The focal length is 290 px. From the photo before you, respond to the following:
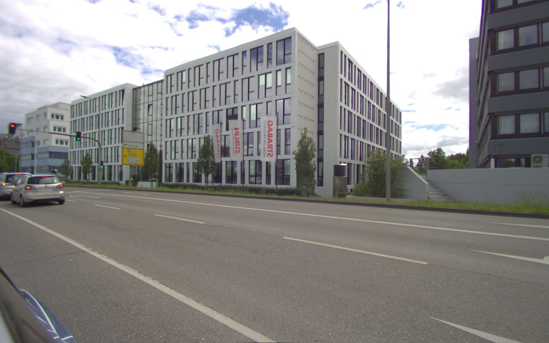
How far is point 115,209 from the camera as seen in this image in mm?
12404

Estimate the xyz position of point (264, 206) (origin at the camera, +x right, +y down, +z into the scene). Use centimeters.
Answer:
(-27, 155, 1269)

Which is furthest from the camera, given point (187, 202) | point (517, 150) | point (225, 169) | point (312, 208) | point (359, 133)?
point (359, 133)

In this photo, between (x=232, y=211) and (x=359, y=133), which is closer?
(x=232, y=211)

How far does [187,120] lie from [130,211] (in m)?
34.1

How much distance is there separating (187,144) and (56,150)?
56.5m

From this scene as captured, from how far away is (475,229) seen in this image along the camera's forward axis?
688 cm

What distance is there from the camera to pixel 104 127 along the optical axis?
58.2 metres

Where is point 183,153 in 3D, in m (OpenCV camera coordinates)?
(-13.31, -2.56, 43.77)

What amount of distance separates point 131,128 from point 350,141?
40700mm

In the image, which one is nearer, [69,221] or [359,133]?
[69,221]

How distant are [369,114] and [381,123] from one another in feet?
25.8

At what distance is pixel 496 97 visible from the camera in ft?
74.6

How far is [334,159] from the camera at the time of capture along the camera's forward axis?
36158 millimetres

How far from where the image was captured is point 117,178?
54.9 metres

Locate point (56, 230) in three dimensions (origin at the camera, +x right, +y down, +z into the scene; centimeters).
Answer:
(-569, 156, 760)

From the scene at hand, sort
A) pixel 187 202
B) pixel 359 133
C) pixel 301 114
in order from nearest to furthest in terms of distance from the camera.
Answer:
pixel 187 202, pixel 301 114, pixel 359 133

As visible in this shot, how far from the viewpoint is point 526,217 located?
845 cm

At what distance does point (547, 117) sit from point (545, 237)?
22.0 metres

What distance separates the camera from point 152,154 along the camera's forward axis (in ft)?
129

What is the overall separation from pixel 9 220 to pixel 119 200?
7.23 meters

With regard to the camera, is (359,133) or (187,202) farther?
(359,133)

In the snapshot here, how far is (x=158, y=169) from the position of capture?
3981cm
